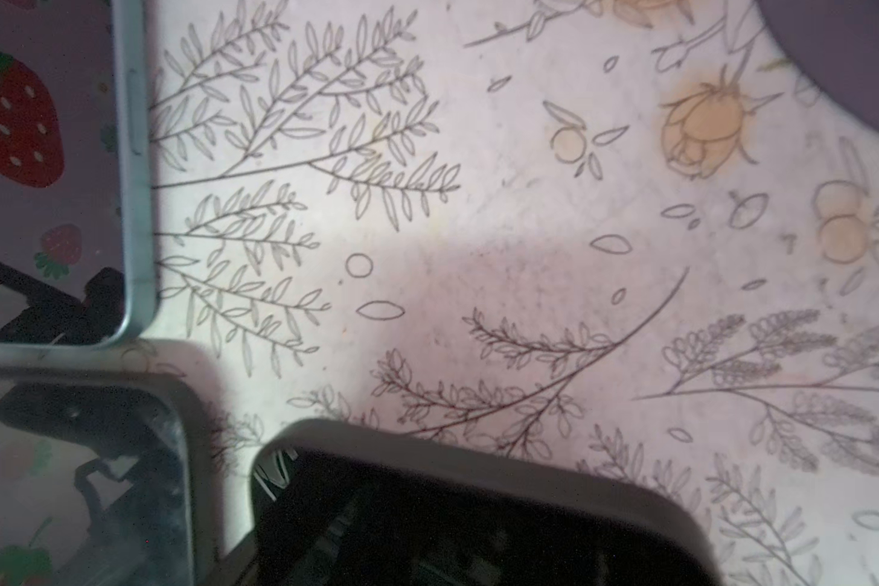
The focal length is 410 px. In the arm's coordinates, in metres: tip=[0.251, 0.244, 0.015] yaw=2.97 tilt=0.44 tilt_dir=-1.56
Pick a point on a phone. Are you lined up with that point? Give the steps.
Phone: at (12, 89)
Where the gripper would land: (448, 507)
Gap right in the image ≈ -0.097 m
Gap up in the image ≈ 0.093 m
Image right, in the arm's axes = (cos(yaw), sin(yaw)) = (cos(2.97), sin(2.97)) = (-0.985, 0.171)
Image up, in the arm's axes = (-sin(yaw), cos(yaw)) = (-0.171, -0.985)
Move = gap right · image right + gap up · image up = -0.097 · (-0.985, 0.171) + 0.093 · (-0.171, -0.985) = (0.080, -0.108) m
Goal = tip + move = (0.251, 0.244) + (0.080, -0.108) = (0.331, 0.136) m
Length of the move = √(0.080² + (-0.108)²) = 0.134 m
Lined up (within 0.02 m)? 0.134 ≥ 0.02, so no
